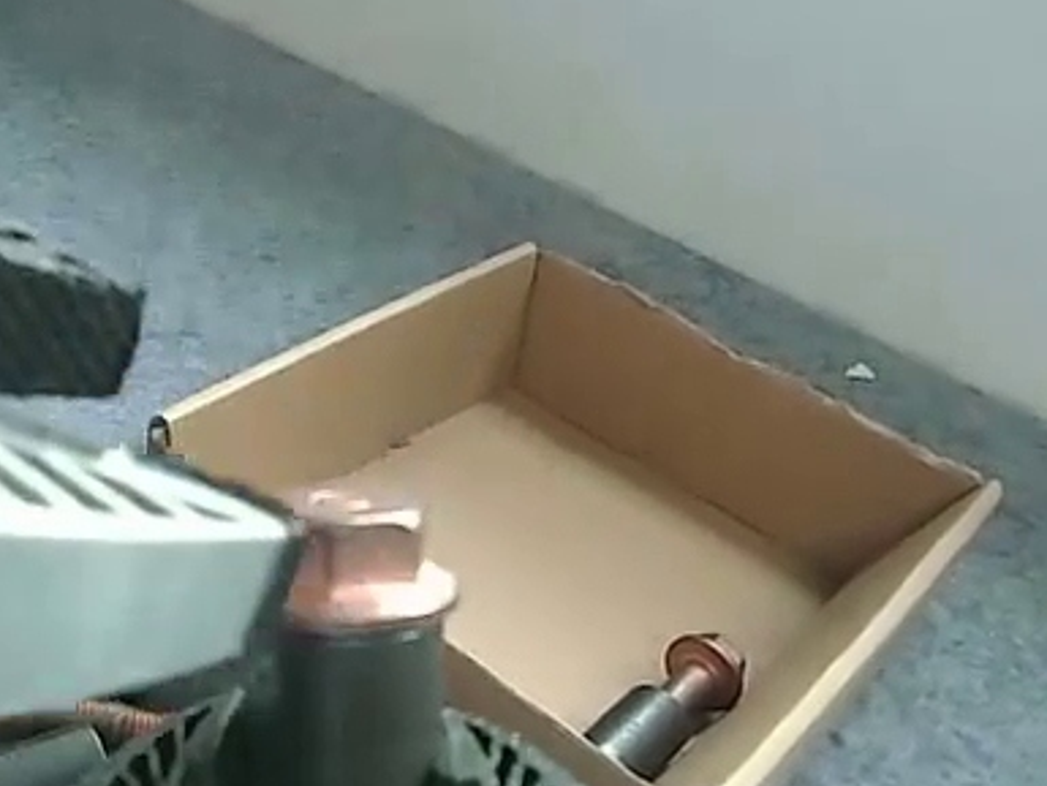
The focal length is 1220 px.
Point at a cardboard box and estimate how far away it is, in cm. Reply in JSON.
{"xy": [632, 485], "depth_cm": 37.2}
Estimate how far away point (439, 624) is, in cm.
10.6
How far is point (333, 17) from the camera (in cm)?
58.6
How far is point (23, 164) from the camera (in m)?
0.480
